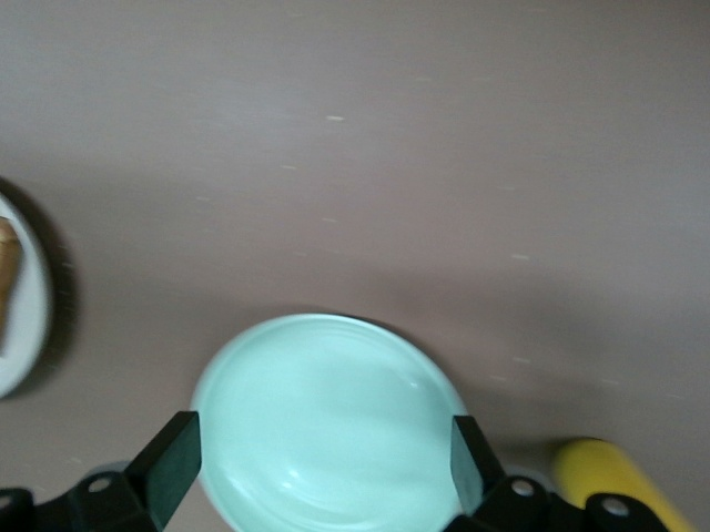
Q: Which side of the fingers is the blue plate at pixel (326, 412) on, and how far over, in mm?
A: 11 millimeters left or so.
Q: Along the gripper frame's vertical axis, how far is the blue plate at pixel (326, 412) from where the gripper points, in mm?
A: The gripper should go 67 millimeters down.
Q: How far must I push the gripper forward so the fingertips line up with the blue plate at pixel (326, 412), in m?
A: Looks like 0.151 meters.
